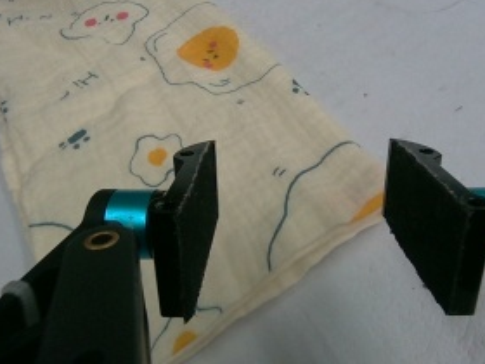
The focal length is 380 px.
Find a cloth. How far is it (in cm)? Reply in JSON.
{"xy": [156, 111], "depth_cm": 20.1}
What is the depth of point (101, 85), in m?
0.220
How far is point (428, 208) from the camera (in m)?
0.081
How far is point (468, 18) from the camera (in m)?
0.217
